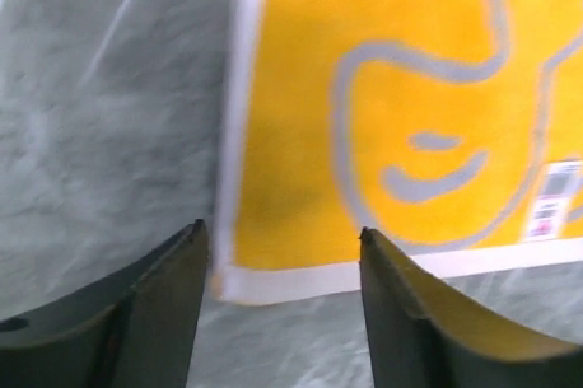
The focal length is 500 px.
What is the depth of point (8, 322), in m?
0.078
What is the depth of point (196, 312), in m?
0.142
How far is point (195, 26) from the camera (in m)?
0.164
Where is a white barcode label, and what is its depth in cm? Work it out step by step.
Location: (560, 180)
Edges: (539, 240), (567, 161)
Size in pixels = √((567 - 539)² + (240 - 161)²) = 84 px
Physical size ≈ 4.7 cm
Depth = focal length · physical size / size in pixels = 500 · 4.7 / 84 = 28.0 cm
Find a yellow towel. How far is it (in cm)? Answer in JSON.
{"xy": [458, 37], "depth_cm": 20.0}
